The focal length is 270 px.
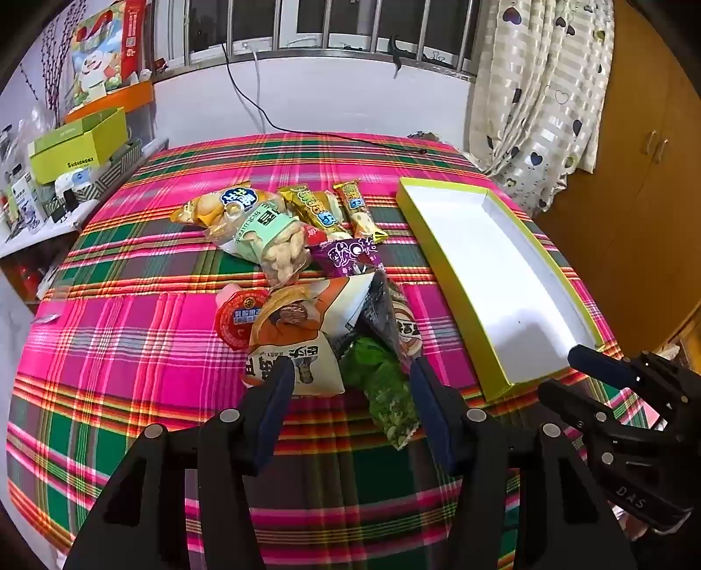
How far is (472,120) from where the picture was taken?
0.665 m

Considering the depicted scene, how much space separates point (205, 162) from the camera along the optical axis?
0.414 meters

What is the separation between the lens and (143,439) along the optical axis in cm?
5.6

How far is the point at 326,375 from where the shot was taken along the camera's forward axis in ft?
0.422

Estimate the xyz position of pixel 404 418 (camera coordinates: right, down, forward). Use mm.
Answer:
(30, 66, 131)

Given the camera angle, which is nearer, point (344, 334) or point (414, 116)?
point (344, 334)

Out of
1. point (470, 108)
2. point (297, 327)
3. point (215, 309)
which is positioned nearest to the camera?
point (297, 327)

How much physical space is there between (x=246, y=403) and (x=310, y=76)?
83.7 centimetres

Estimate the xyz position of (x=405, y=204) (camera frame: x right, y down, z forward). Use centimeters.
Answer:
(7.0, -10.9, 31.0)

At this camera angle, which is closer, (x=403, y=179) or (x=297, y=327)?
(x=297, y=327)

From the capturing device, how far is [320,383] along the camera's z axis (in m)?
0.127

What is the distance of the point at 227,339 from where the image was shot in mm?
171

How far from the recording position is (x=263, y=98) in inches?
24.19

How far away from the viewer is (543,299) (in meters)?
0.249

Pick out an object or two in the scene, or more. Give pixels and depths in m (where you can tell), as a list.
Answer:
- table (131, 350): 0.172 m
- orange-and-white packet (298, 350): 0.135 m
- curtain (539, 96)
- side shelf (76, 218)
- shallow lime-green box (443, 272): 0.238 m
- green packet (386, 390): 0.141 m

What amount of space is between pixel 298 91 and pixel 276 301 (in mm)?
761

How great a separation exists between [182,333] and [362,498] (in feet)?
0.602

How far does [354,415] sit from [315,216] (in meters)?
0.183
